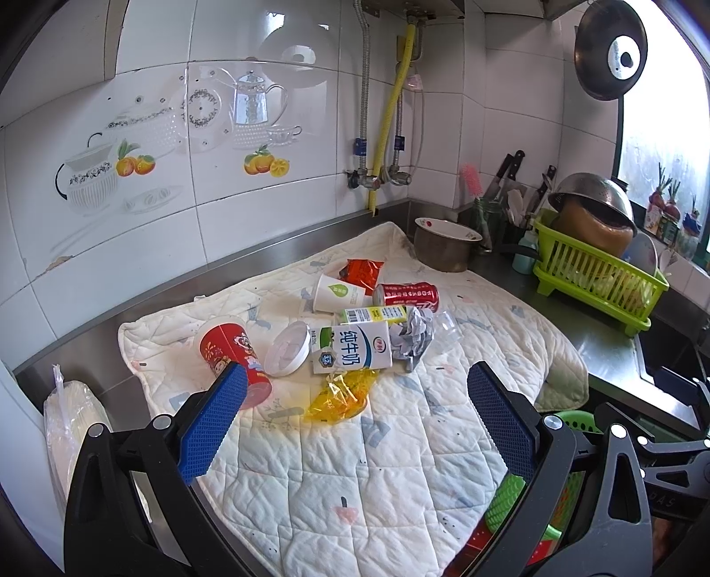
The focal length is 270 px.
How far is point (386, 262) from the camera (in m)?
0.699
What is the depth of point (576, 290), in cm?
51.2
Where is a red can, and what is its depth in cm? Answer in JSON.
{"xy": [406, 295], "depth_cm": 46.7}
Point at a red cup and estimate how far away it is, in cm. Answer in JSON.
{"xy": [233, 353], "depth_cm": 32.2}
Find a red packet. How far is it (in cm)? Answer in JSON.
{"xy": [362, 271], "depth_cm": 58.3}
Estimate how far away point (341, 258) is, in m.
0.649
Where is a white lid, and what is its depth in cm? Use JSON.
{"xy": [289, 349], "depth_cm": 38.6}
